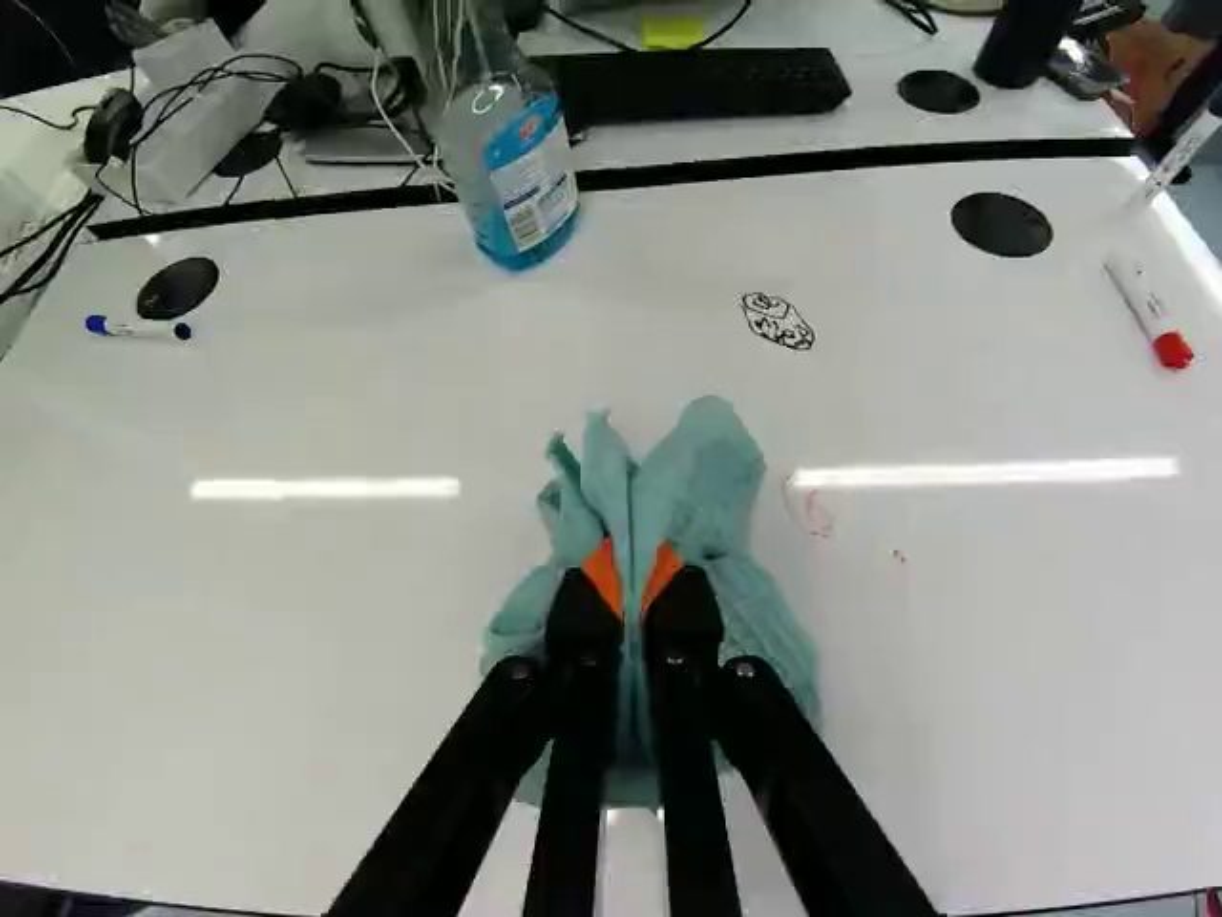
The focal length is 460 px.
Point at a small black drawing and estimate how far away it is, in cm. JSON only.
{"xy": [778, 323], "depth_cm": 39.5}
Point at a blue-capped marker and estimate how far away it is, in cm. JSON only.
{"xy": [138, 331], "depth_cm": 43.3}
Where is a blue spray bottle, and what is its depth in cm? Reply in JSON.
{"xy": [526, 182], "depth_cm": 37.8}
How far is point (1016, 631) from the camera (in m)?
0.281
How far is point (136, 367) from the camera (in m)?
0.424
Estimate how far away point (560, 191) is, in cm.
41.3
